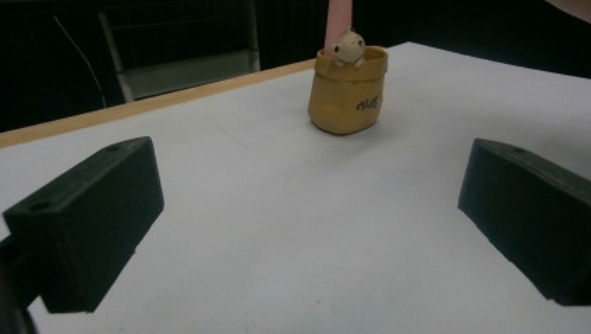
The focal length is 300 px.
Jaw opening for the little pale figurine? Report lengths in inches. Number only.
1.1

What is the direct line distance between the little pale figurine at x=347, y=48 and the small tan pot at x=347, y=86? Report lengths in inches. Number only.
1.5

